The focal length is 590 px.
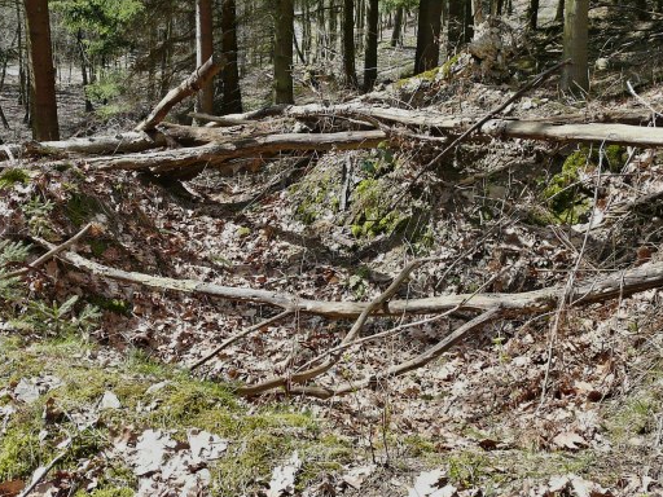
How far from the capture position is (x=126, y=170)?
8027mm

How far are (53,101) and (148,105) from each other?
5.63m

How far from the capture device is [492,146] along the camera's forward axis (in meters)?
6.95

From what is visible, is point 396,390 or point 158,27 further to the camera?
point 158,27

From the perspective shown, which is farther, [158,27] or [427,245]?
[158,27]

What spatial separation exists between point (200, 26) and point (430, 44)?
5.35 m

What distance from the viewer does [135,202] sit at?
7.72 meters

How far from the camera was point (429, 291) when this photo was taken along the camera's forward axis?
6302 millimetres

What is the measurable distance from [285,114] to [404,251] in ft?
9.71

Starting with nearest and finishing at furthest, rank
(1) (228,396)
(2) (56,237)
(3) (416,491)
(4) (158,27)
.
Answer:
(3) (416,491)
(1) (228,396)
(2) (56,237)
(4) (158,27)

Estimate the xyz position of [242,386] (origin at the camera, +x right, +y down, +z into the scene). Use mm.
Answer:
(-658, 1014, 4351)

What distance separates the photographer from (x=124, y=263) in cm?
643

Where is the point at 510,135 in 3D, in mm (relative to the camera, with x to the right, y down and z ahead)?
(1771, -1128, 5969)

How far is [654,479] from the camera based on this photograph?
2.94 meters

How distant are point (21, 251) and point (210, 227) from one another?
3330mm

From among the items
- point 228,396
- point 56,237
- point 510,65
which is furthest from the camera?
point 510,65

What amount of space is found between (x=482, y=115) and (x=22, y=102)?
3432 cm

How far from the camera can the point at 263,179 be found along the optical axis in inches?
385

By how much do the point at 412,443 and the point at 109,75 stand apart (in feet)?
47.5

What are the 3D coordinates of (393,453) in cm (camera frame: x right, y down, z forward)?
(34, 115, 338)

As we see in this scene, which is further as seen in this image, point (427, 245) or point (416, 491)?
point (427, 245)

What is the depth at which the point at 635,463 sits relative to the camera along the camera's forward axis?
3100 millimetres

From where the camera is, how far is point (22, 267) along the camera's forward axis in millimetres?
5322
